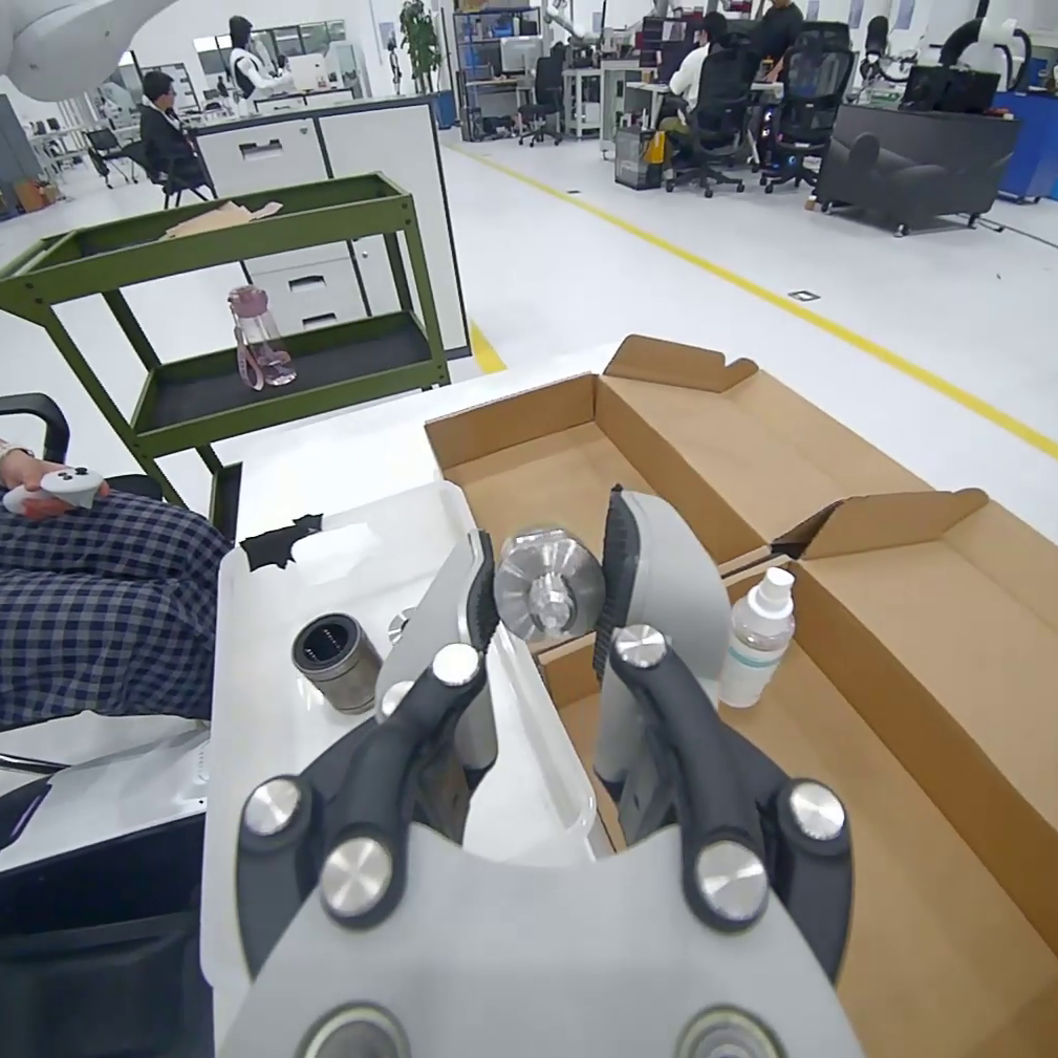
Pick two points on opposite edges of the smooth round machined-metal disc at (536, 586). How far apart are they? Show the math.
Physical size ~ 2.4 cm
Endpoints: (496, 586), (604, 586)
Size in the image = 604 - 496 = 108 px
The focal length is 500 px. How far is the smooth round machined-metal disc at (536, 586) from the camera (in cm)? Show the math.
Distance from the camera = focal length * physical size / size in the image = 500 * 2.4 / 108 = 11.1 cm
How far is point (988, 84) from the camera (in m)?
2.651
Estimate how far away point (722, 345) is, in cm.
202.2
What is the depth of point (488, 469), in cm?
58.8
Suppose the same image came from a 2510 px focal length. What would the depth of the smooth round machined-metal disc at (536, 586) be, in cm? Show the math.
Distance from the camera = focal length * physical size / size in the image = 2510 * 2.4 / 108 = 55.8 cm
